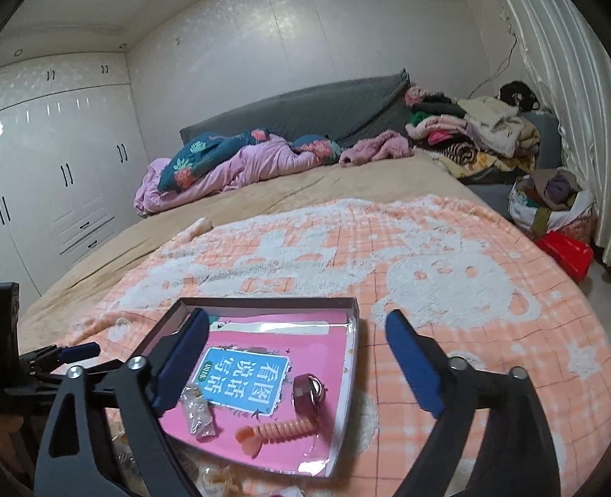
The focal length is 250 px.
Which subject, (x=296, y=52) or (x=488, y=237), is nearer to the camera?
(x=488, y=237)

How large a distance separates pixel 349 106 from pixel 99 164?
2.49 meters

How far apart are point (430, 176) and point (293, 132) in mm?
1340

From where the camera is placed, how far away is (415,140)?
1.51 meters

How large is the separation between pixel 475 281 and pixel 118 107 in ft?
10.95

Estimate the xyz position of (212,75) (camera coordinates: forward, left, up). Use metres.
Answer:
(1.868, 0.914, 1.720)

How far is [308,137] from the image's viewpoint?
1443 mm

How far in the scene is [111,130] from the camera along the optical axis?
72.89 inches

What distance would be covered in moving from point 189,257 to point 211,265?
12.7 cm

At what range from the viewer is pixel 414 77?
1.52 metres

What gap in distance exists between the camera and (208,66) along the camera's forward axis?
5.984 ft

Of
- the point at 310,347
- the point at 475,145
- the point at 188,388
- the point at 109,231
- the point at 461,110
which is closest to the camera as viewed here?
the point at 188,388

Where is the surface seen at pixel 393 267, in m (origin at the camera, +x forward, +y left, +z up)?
(0.408, -0.153, -0.033)

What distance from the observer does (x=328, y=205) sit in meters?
0.75

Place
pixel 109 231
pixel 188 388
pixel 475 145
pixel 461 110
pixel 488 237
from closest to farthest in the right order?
pixel 188 388 < pixel 488 237 < pixel 475 145 < pixel 461 110 < pixel 109 231

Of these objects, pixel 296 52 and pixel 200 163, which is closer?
pixel 200 163

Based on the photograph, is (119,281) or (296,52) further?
(296,52)

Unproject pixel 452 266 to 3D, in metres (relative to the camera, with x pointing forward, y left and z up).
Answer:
(0.362, -0.249, -0.030)

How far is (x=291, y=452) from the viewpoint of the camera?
0.565ft

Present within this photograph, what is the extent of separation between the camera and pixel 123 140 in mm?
2024

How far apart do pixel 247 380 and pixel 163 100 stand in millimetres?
2975

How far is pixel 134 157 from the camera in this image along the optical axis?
2225 millimetres

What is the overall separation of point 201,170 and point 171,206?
0.32 meters
